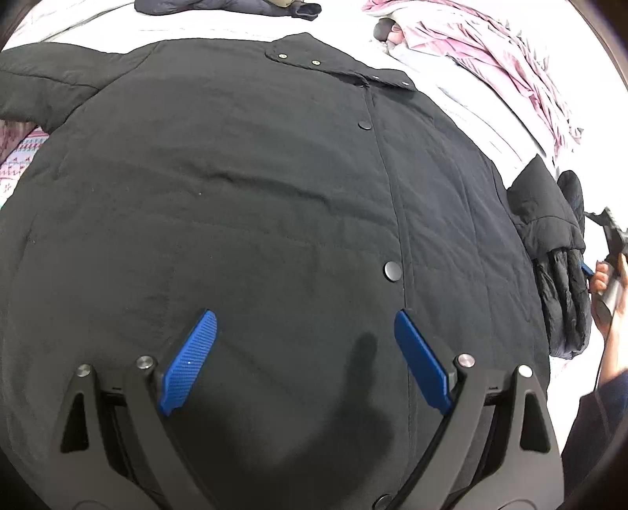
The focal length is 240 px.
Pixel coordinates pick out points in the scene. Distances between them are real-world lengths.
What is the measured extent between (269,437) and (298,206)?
0.138 metres

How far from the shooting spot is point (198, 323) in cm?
9.0

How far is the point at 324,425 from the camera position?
106mm

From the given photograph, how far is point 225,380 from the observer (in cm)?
10.1

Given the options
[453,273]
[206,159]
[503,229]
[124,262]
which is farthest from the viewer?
[503,229]

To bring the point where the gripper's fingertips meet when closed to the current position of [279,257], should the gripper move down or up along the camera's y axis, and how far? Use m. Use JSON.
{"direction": "up", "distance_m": 0.030}

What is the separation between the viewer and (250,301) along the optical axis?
0.398 ft

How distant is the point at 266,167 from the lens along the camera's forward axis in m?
0.156

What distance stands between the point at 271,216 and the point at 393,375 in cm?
12.7

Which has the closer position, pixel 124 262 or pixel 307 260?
pixel 124 262

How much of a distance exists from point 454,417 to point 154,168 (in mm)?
187

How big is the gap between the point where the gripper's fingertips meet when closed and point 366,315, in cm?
4.2

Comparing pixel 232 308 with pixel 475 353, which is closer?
pixel 232 308

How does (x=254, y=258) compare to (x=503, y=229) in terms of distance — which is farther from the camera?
(x=503, y=229)

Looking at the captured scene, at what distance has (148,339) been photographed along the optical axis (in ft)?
0.309

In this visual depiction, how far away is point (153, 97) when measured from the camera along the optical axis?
14.4cm

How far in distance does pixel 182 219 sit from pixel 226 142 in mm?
66

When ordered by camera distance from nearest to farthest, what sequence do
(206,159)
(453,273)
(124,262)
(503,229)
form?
(124,262), (206,159), (453,273), (503,229)

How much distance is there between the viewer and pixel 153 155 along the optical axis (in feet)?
0.424

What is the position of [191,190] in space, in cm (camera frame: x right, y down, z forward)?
(-6.8, -3.6, 13.2)

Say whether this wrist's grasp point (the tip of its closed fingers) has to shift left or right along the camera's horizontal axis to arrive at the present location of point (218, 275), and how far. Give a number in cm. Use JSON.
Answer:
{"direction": "left", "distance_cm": 4.5}

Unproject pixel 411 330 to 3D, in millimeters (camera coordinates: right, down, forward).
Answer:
(45, 34, 90)

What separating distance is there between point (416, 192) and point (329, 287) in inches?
5.36

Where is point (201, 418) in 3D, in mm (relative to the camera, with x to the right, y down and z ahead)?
(-50, 81, 87)

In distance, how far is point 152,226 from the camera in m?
0.116

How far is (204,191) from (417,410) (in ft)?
0.655

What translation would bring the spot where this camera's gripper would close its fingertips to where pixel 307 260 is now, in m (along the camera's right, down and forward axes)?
(0.002, -0.028, 0.012)
